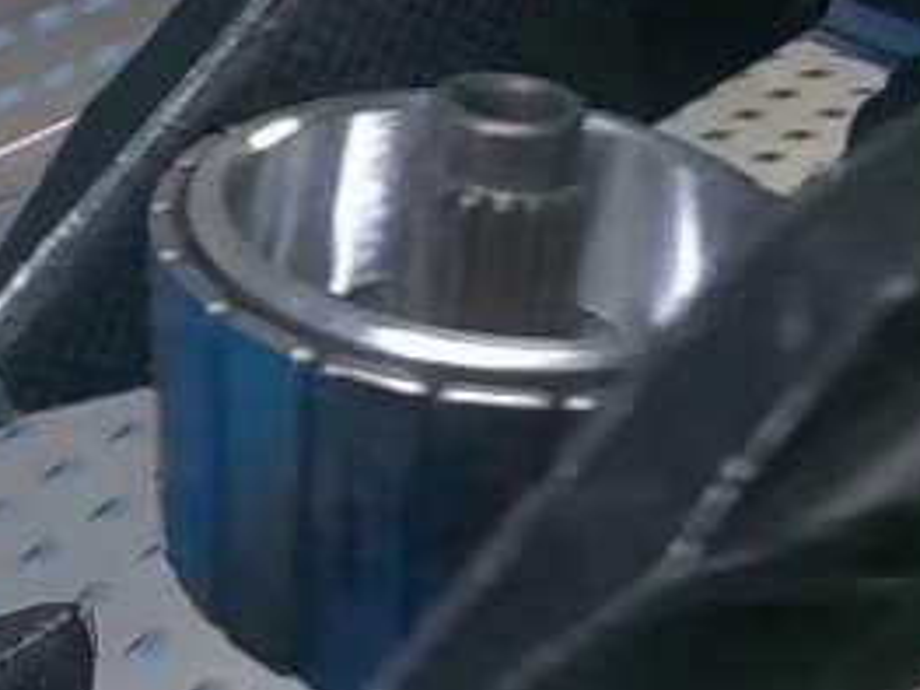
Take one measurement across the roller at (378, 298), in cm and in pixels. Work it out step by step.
True size ≈ 3.8 cm
Opposite edges: (165, 544), (561, 90)
Size in the image = √((561 − 165)² + (544 − 90)²) = 602 px
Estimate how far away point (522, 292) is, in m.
0.089
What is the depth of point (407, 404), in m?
0.073
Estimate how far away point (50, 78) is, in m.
0.344
